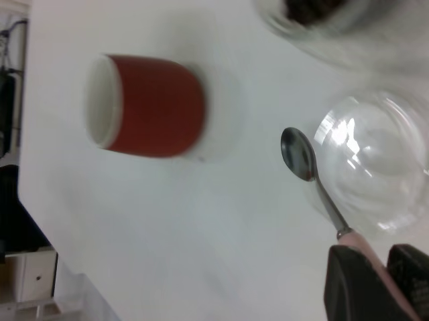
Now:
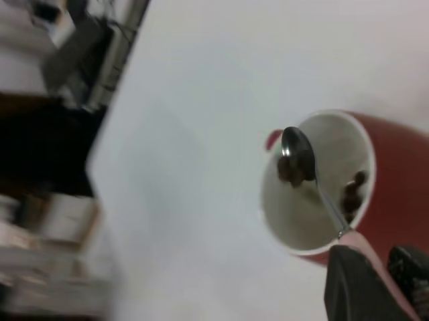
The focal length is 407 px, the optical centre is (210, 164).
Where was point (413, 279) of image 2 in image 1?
on the gripper
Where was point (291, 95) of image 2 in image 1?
hidden
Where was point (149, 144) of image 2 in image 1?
[53, 149]
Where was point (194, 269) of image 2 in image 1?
[100, 218]
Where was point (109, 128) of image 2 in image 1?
[24, 153]
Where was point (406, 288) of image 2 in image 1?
on the gripper
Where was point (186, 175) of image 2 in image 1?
[80, 157]
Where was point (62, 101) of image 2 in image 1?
out of view
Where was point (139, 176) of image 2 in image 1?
[53, 177]
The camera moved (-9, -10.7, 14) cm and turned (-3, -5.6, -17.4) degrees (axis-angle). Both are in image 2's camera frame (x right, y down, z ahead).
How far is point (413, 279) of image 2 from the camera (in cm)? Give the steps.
Match in image 1: it moves with the camera, so can't triangulate
Depth ≈ 11.1 cm
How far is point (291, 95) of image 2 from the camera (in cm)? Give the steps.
Match in image 1: hidden, so can't triangulate
Depth ≈ 37.1 cm
